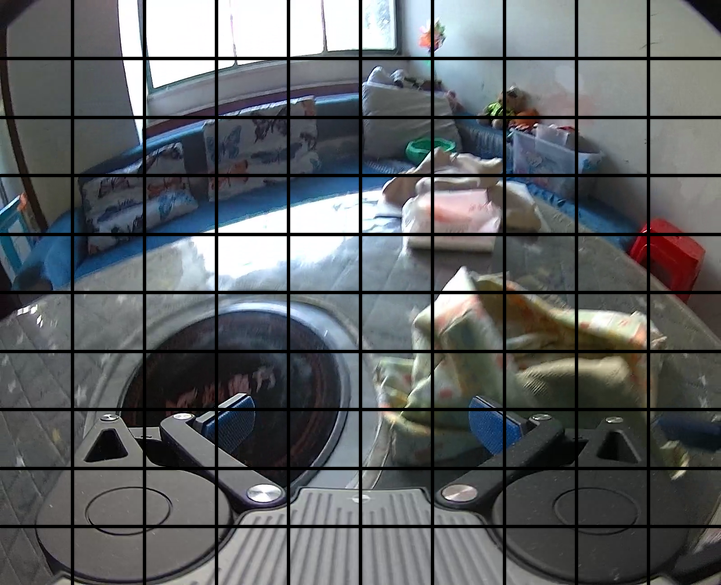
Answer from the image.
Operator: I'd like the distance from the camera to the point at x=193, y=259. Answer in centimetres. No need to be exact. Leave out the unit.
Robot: 49
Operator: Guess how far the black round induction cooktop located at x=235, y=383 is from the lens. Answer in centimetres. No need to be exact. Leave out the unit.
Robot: 31
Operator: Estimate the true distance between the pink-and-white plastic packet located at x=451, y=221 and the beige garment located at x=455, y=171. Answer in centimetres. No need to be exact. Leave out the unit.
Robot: 20
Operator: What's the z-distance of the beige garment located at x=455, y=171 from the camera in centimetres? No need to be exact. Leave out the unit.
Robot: 57
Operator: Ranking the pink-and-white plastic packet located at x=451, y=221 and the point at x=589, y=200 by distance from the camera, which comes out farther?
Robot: point at x=589, y=200
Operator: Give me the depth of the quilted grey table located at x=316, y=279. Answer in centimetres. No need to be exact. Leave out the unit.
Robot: 42
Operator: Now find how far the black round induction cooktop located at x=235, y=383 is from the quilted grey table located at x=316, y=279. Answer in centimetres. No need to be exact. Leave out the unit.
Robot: 17
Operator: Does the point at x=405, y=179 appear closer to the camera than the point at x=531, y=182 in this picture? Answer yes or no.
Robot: Yes.
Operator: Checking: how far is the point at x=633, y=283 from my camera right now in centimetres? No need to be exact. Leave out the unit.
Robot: 40
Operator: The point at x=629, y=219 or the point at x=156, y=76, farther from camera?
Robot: point at x=156, y=76
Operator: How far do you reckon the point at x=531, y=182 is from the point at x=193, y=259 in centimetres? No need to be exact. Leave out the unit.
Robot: 170
